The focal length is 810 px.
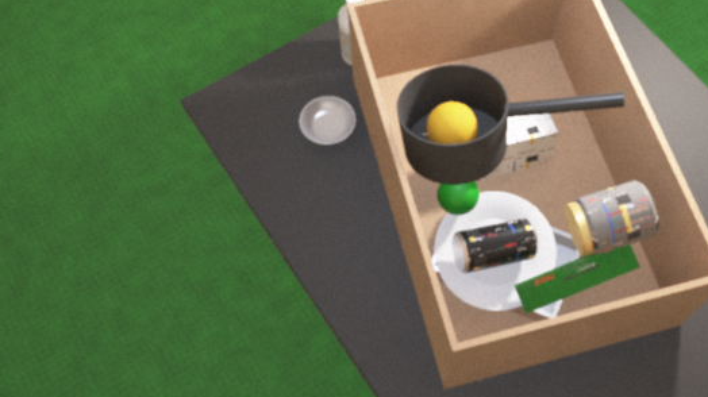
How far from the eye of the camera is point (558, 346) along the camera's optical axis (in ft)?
3.928

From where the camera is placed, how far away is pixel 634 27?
5.083ft

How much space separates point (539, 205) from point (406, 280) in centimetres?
26.9

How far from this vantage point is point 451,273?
4.208 feet

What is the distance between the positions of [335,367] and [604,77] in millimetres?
1201

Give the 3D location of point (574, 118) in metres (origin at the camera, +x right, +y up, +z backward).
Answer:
(0.403, 0.147, -1.463)

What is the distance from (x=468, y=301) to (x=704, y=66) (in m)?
1.744

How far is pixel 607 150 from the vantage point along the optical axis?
4.590 feet

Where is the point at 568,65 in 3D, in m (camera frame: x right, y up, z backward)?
(0.398, 0.247, -1.492)

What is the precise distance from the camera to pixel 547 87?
149.5 centimetres

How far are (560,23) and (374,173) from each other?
444mm

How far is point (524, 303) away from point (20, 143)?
1908 millimetres

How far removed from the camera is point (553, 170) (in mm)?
1418

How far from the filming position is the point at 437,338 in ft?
3.934

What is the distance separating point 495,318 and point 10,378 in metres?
1.529

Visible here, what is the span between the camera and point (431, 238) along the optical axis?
4.506 ft

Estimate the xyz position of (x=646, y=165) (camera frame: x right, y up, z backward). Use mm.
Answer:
(460, 52, -1254)

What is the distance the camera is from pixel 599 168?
1.416 m
